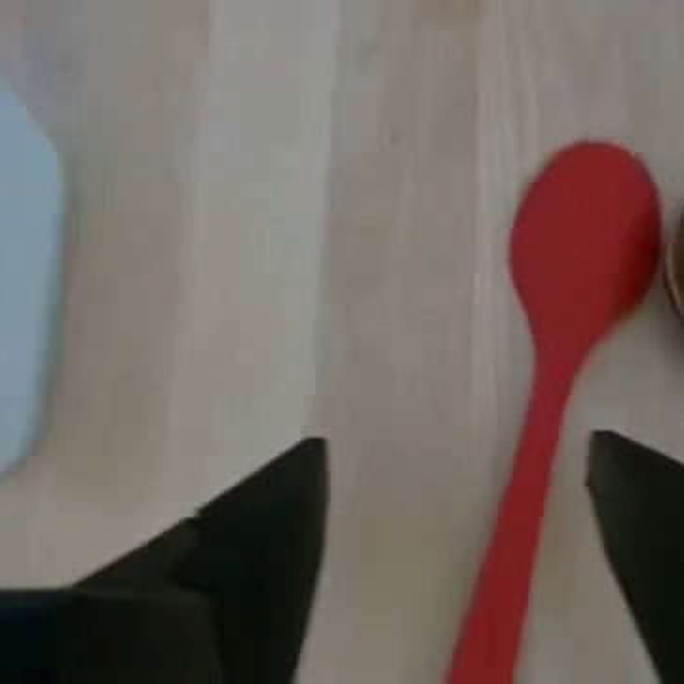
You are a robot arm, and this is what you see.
Tell me the along-axis distance from the gripper's tips to the red silicone spatula located at column 588, row 225. Give it in cm.
Answer: 8.6 centimeters
left/right + up/down from the tool axis to the red silicone spatula located at column 588, row 225
Give it in cm.
Answer: 4.6 centimeters right, 2.8 centimeters up
